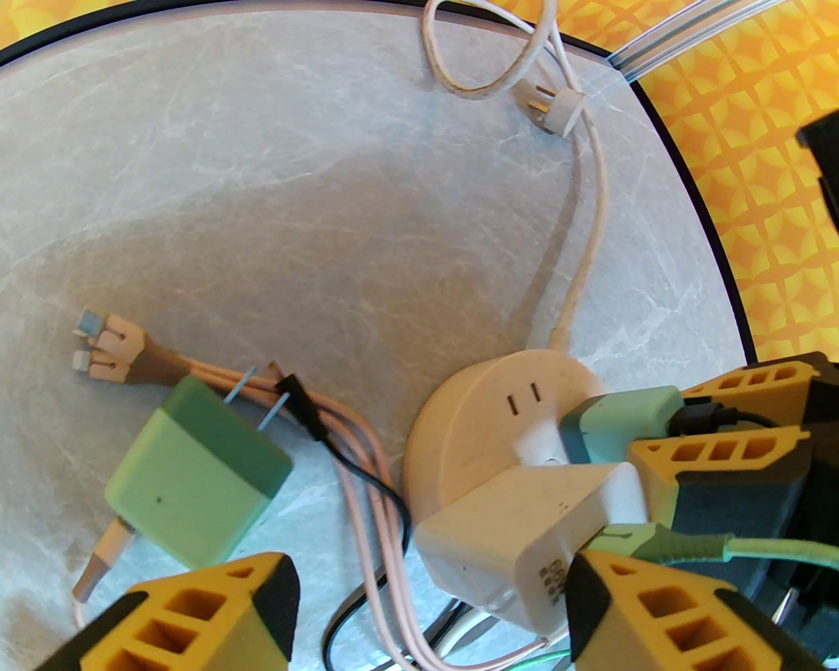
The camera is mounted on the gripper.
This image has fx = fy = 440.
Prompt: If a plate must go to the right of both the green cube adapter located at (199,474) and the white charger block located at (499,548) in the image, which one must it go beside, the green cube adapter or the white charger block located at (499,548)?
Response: the white charger block

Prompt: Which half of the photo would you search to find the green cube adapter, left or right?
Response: left

